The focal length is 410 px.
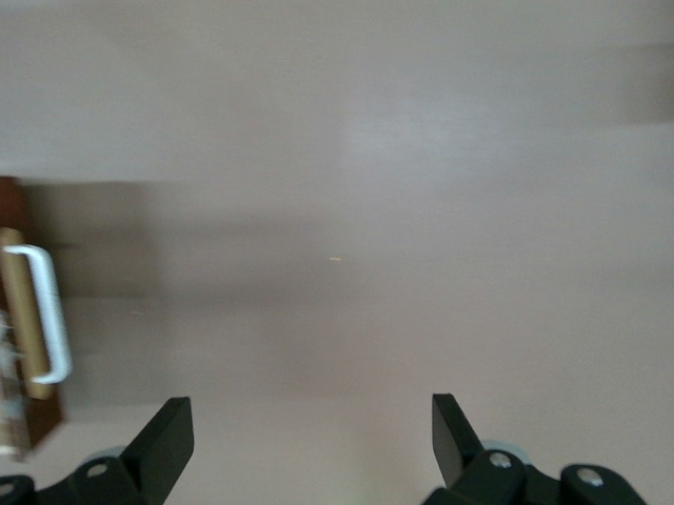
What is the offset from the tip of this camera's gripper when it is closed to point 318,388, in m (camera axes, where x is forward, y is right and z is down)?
(0.487, -0.023, 0.156)

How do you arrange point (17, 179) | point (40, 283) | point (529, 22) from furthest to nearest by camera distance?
1. point (17, 179)
2. point (529, 22)
3. point (40, 283)

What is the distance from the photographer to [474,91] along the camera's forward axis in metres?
0.561

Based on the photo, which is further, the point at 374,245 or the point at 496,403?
the point at 496,403

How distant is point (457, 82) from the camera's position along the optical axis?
560 millimetres

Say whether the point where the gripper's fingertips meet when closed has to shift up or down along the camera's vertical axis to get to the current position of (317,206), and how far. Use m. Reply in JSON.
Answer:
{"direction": "up", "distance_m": 0.129}

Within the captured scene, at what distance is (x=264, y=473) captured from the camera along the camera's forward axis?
68.3 cm

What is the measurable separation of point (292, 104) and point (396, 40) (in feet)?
0.545

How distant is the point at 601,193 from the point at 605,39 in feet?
0.679

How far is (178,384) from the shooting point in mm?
654

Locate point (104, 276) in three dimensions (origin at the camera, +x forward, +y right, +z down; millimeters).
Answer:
(621, -361, 34)

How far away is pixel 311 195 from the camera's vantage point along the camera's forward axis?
593 millimetres

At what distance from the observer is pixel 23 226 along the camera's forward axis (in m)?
0.581

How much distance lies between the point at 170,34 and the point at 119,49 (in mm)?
75

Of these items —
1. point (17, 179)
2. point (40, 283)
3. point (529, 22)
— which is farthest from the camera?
point (17, 179)

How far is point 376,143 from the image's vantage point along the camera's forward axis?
577mm

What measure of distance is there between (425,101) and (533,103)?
15.0 cm

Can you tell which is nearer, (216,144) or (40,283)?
(40,283)

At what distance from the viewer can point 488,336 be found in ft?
2.063

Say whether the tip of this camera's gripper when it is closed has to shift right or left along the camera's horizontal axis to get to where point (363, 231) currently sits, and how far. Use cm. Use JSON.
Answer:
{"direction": "right", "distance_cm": 4.6}

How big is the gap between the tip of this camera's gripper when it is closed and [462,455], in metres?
0.067

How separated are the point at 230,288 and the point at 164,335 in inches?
5.20

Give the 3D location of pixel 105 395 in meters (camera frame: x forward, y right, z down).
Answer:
(0.660, -0.382, 0.231)

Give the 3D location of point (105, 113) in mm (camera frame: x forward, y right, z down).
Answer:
(575, -333, -201)

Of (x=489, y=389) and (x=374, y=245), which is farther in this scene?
(x=489, y=389)

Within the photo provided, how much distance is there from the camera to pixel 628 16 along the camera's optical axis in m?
0.540

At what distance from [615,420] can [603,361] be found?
107mm
